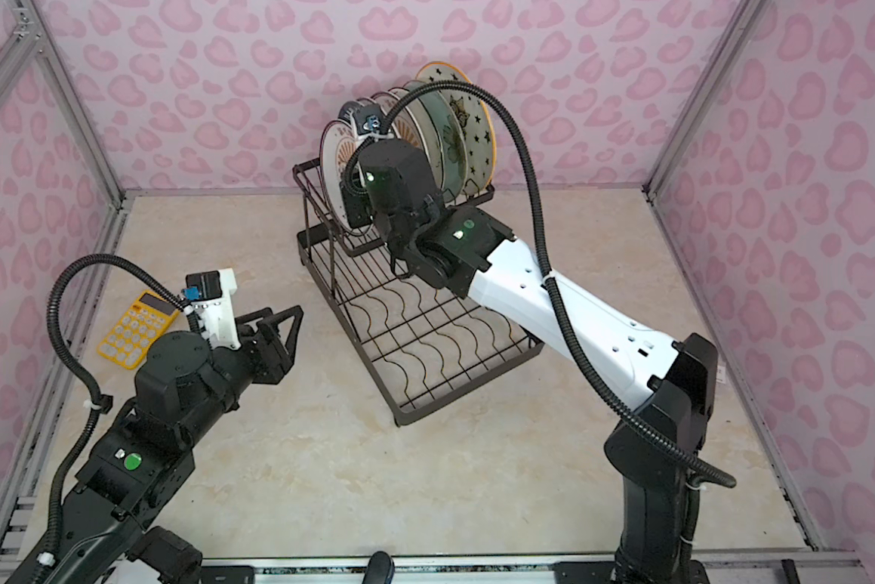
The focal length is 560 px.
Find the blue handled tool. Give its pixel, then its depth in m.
(380, 570), 0.718 m
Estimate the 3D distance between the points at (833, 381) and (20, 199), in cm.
129.7
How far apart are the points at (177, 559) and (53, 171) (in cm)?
72.8
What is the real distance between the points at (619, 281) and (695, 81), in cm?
40.0
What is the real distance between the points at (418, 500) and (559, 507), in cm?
20.7
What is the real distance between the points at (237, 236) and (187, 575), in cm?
64.9
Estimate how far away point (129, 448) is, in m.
0.53
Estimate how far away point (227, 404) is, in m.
0.61
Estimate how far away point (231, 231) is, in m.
1.18
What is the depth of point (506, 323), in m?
0.99
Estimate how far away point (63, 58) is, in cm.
100.7
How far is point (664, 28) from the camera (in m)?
0.98
